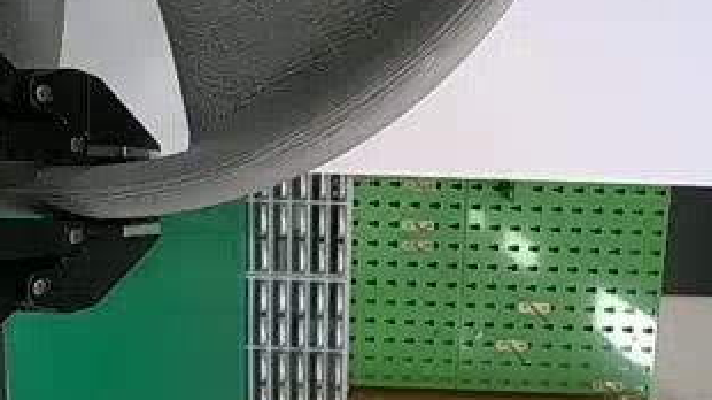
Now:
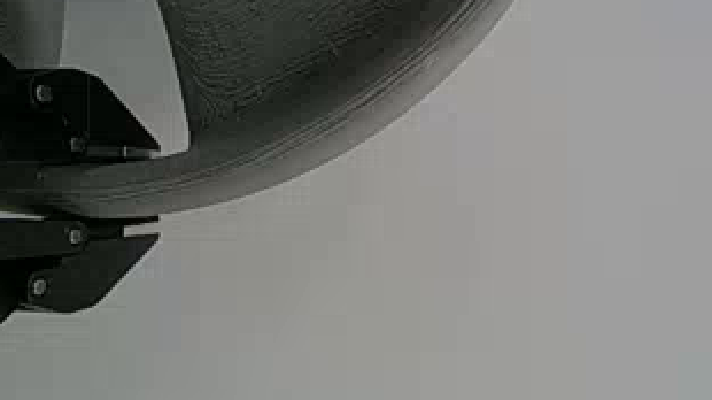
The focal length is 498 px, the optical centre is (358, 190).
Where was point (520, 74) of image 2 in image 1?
out of view
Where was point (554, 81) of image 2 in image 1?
out of view
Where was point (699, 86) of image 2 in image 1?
out of view
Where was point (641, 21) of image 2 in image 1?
out of view
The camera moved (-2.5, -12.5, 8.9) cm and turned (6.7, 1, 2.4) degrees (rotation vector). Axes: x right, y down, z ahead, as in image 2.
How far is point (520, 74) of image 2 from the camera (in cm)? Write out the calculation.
Match in image 1: out of view, so can't triangulate
Depth by eye ≈ 25.8 cm
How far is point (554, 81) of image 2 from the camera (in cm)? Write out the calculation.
Match in image 1: out of view, so can't triangulate
Depth by eye ≈ 25.7 cm
